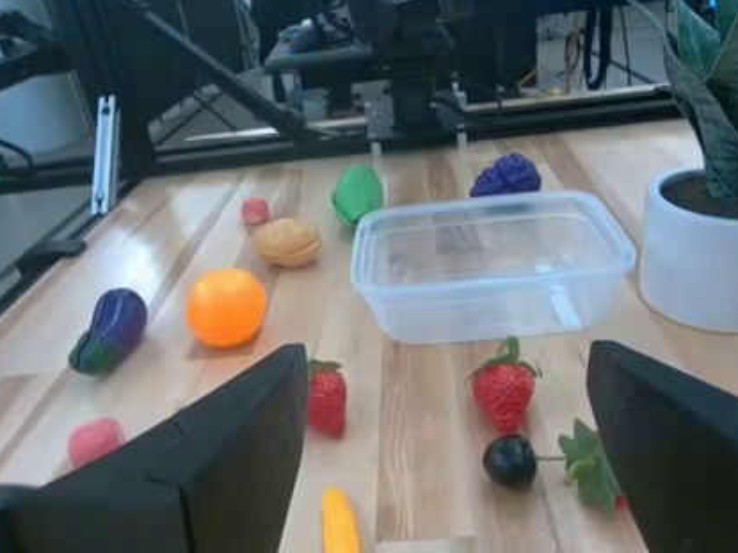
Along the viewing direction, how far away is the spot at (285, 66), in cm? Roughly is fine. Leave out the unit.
109
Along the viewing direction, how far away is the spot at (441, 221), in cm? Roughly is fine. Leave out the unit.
44
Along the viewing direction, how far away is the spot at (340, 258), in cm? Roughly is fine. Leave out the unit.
50
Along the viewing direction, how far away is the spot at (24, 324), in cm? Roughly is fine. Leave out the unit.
47
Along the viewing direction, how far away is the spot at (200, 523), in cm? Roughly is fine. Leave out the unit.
6
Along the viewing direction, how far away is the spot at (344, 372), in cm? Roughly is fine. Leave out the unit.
36
